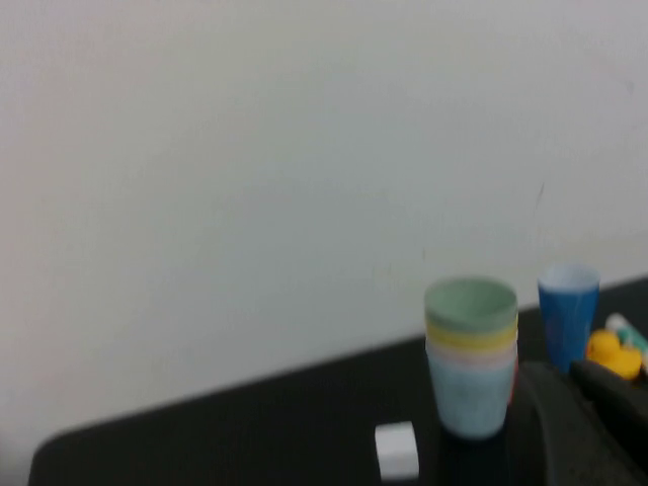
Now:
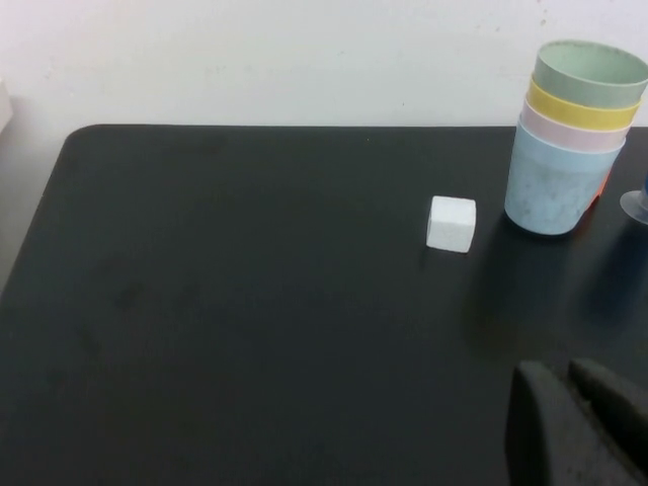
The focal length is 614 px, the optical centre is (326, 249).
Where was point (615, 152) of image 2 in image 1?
[511, 363]
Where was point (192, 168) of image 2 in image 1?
[154, 453]
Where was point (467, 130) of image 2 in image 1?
[392, 345]
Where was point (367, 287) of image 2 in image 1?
out of view
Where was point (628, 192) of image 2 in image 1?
hidden
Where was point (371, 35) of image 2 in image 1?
[289, 292]
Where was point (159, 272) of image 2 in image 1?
out of view
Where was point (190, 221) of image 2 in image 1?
out of view
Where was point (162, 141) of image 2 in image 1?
[121, 431]
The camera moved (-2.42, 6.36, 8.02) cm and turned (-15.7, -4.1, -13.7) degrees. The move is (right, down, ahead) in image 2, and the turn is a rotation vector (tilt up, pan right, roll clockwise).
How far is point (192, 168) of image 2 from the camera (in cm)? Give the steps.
Same point in image 1: (154, 453)
Lens distortion: small
With the camera's turn undone = (154, 453) rotated by (15.7, 4.1, 13.7) degrees = (185, 239)
Parallax in y = 239 - 168 = 71 px
Pixels from centre = 239 - 249 = -10 px
Depth = (focal length * move down - pixels from centre * move ahead) / parallax = (614 * 6.36 - (-10) * 8.02) / 71 = (3905.04 - (-80.2)) / 71 = 3985.24 / 71 = 56.1 cm
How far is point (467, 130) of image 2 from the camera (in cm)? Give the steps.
Same point in image 1: (392, 345)
Lens distortion: small
With the camera's turn undone = (392, 345) rotated by (15.7, 4.1, 13.7) degrees = (431, 196)
Parallax in y = 196 - 130 = 66 px
Pixels from centre = 196 - 249 = -53 px
Depth = (focal length * move down - pixels from centre * move ahead) / parallax = (614 * 6.36 - (-53) * 8.02) / 66 = (3905.04 - (-425.06)) / 66 = 4330.1 / 66 = 65.6 cm
